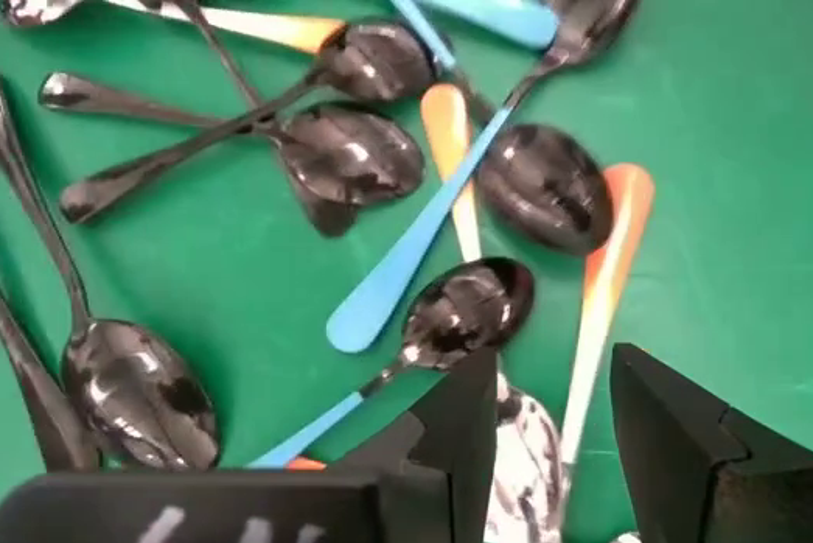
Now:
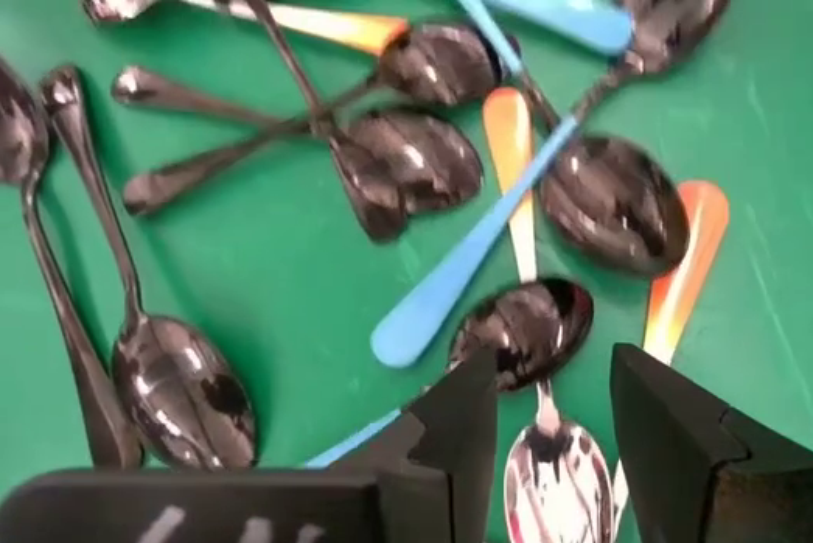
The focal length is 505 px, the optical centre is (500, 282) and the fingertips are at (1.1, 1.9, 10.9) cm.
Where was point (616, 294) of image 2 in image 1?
[553, 270]
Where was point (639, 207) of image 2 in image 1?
[567, 187]
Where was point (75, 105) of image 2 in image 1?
out of view
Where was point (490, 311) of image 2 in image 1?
[439, 295]
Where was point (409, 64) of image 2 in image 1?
[347, 62]
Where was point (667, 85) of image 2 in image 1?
[589, 76]
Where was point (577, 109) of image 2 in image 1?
[509, 101]
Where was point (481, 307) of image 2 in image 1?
[429, 291]
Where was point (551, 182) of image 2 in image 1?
[488, 170]
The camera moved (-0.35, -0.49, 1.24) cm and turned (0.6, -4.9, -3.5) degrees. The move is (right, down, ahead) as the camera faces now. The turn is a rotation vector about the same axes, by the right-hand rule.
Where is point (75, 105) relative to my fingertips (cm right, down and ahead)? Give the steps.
In image 1: out of view, so can't triangulate
Depth: about 21.6 cm
Right of the camera: about -18.5 cm
Down from the camera: about -7.7 cm
Offset = (right, down, depth) - fingertips = (-18.5, -7.7, 21.6) - (1.1, 1.9, 10.9) = (-19.6, -9.6, 10.7) cm
Between the fingers? no
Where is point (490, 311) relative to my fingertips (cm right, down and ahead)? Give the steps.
In image 1: (439, 295)
Lens distortion: small, but the parallax is too slight for a reliable depth
Depth: about 17.4 cm
Right of the camera = (x - centre x) * depth / focal length = (490 - 500) * 17.4 / 505 = -0.3 cm
Down from the camera = (y - centre y) * depth / focal length = (311 - 282) * 17.4 / 505 = 1.0 cm
Offset = (right, down, depth) - fingertips = (-0.3, 1.0, 17.4) - (1.1, 1.9, 10.9) = (-1.4, -0.9, 6.5) cm
Between the fingers? no
